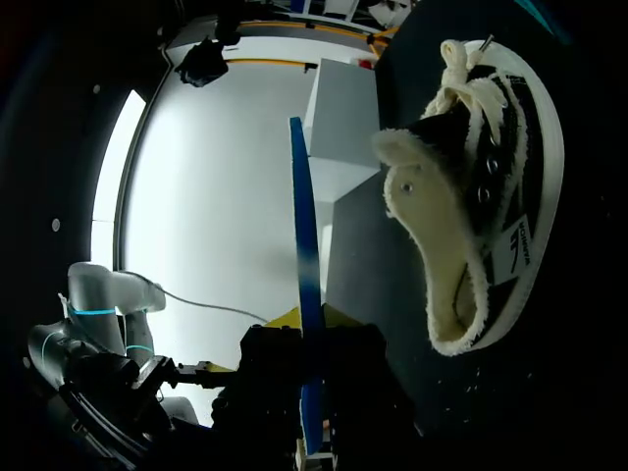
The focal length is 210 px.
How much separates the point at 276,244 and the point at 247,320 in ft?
2.029

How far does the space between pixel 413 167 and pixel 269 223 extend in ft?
4.568

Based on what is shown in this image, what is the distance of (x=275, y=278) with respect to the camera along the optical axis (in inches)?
57.31

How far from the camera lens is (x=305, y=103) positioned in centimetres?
152.6

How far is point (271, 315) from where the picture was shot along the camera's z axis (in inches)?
56.74

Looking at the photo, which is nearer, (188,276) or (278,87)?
(188,276)

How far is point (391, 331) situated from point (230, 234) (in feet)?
4.435

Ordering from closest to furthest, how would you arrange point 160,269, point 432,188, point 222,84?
point 432,188, point 160,269, point 222,84

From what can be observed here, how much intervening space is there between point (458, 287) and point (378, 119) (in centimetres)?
37.4

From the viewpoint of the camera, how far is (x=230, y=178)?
4.657 feet

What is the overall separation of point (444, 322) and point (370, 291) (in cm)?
24.0

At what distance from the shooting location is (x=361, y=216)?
1.521 feet

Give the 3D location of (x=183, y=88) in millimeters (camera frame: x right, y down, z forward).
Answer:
(-1335, -1452, 1383)

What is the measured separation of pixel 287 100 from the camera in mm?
1504

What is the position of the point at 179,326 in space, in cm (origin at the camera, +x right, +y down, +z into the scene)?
(-111.3, 75.9, 129.8)

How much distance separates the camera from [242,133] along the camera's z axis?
144.5 centimetres

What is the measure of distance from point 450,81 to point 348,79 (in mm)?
389

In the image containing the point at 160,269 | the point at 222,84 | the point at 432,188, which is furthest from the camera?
the point at 222,84

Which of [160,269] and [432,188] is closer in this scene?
[432,188]

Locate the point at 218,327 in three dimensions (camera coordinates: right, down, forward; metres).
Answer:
(-0.750, 0.725, 1.356)

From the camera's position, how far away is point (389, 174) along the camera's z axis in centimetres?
14.3

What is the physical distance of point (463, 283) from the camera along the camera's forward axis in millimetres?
147

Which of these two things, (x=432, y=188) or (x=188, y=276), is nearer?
(x=432, y=188)
